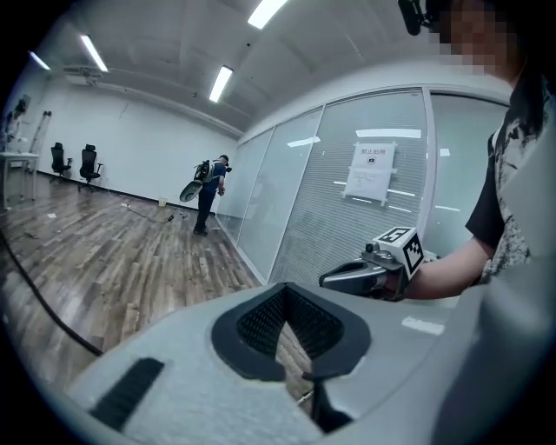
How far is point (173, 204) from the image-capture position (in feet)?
10.660

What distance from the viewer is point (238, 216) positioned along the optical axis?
2.516 m

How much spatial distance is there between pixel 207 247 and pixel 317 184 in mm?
1899

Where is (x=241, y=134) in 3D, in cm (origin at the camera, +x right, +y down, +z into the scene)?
(-126.4, -271.0, 353.8)

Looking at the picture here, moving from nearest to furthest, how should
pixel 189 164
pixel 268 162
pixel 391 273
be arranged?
pixel 391 273 < pixel 268 162 < pixel 189 164

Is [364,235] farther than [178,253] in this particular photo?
No

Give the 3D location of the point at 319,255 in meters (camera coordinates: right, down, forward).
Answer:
(0.309, 0.290, 1.085)

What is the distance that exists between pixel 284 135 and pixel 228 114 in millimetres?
2869

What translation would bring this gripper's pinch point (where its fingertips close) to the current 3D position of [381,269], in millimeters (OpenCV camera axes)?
(154, 25, 71)

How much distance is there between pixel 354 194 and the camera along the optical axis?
93.2 centimetres

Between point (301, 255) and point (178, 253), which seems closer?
point (301, 255)

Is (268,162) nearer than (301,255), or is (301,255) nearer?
(301,255)

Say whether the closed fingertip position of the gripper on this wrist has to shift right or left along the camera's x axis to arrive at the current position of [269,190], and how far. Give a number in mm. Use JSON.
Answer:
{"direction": "left", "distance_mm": 192}

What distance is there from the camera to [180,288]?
3.167ft

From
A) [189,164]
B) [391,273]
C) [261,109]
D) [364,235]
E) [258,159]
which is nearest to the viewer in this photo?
[391,273]

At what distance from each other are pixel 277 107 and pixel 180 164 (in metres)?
3.065

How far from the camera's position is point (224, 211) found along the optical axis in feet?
10.985

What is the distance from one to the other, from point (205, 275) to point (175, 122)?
4270mm

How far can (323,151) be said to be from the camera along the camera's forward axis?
1.214 metres

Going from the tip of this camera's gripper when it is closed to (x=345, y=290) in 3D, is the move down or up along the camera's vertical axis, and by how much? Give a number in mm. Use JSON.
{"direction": "down", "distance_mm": 54}

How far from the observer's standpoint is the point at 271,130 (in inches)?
85.65

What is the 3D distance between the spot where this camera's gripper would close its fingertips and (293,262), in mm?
1235

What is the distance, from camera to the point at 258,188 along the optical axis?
6.844 feet

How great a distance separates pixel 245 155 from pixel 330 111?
7.587 feet

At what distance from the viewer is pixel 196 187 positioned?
6.533 ft

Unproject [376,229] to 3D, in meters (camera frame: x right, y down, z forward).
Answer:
(0.632, 0.053, 0.784)

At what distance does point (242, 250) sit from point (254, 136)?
256.4cm
